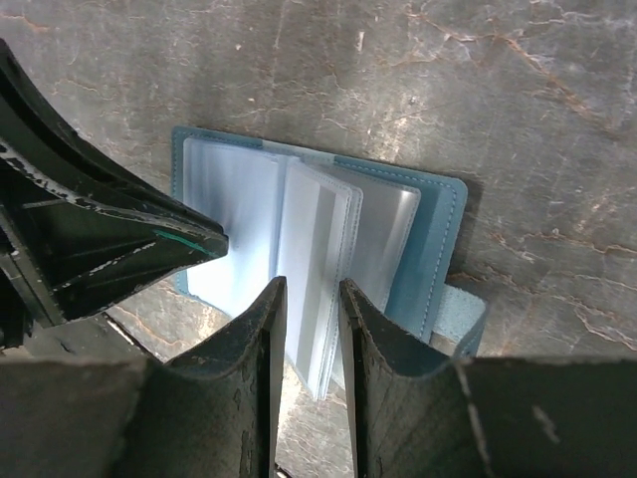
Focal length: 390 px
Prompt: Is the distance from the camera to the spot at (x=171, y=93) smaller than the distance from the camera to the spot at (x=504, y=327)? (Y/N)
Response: N

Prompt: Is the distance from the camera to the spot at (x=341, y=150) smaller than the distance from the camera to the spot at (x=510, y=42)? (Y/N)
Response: N

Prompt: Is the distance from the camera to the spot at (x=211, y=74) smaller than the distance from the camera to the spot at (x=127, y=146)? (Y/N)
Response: Y

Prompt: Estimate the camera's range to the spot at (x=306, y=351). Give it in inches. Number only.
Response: 6.9

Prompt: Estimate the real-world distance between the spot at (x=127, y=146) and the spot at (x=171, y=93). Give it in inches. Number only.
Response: 2.1

